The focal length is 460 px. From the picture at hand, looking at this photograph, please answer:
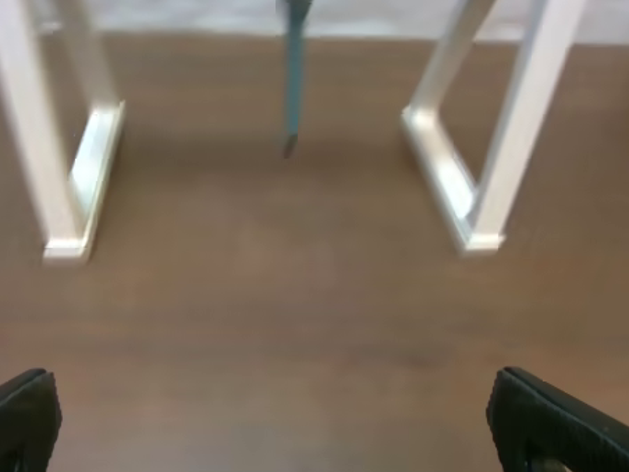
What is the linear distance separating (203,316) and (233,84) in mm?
273

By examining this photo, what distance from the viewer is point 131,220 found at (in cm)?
32.0

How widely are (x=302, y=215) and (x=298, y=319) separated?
0.299 ft

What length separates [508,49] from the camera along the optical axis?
1.883 feet

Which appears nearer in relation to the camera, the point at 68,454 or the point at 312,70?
the point at 68,454

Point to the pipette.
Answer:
(297, 50)

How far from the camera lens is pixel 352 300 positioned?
0.298 metres

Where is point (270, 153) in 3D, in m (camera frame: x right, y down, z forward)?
(-0.038, -0.070, 0.389)

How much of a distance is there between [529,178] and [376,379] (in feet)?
0.796

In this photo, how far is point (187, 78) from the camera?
0.454 m

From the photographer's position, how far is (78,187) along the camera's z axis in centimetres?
31.4

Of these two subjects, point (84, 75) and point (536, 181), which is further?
point (536, 181)

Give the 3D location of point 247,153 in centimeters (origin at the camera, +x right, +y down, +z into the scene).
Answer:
(-5.8, -7.0, 38.5)

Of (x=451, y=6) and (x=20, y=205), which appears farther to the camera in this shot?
(x=451, y=6)

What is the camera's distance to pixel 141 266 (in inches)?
11.58

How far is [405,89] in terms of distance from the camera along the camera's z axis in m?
0.487

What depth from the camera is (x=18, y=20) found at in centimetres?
20.5

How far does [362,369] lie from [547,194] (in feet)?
0.773
